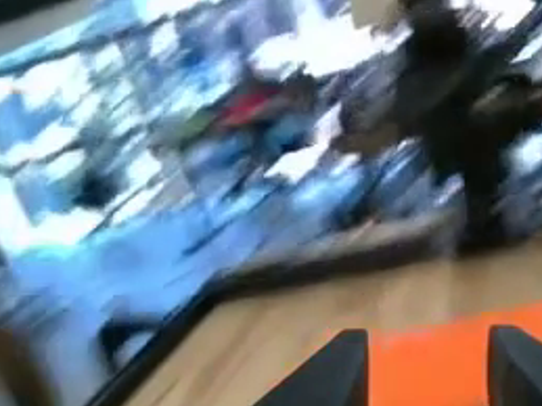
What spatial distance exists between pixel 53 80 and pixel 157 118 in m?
0.68

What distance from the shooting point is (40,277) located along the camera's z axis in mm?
4290

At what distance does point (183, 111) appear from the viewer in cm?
415.3

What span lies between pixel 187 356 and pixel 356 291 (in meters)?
0.20

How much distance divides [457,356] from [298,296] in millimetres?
403

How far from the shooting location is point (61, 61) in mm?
4294

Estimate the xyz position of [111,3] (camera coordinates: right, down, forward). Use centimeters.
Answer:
(-90.4, -115.6, 418.3)

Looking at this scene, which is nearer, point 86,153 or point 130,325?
point 130,325

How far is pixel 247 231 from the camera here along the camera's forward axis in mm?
4026

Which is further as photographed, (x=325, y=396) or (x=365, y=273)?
(x=365, y=273)

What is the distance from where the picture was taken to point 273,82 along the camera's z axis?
3.97 meters

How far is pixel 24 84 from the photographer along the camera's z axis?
4.37 meters

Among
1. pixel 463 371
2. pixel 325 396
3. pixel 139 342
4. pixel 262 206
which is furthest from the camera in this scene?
pixel 262 206

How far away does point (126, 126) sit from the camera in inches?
167.90

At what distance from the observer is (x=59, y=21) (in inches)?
169.22

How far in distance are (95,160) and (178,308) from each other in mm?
3639

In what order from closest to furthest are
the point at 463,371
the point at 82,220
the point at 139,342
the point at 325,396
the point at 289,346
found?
the point at 325,396, the point at 463,371, the point at 289,346, the point at 139,342, the point at 82,220

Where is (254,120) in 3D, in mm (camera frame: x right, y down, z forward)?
(-83, -475, 4035)

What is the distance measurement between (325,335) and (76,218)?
3.97 metres

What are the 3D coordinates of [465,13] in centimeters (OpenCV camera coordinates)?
(17.4, -16.9, 59.6)

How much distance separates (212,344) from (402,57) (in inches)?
14.62

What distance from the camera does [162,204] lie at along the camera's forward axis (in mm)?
4266

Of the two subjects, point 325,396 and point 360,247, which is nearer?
point 325,396
